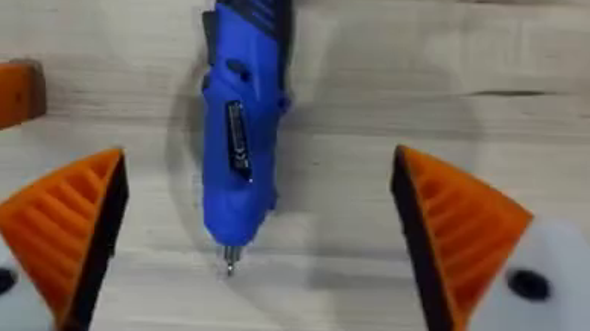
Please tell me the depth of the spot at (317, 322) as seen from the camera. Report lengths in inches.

16.2 in

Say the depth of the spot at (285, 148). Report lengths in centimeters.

38.3 cm

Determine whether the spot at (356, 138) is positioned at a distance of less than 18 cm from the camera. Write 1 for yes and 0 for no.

0

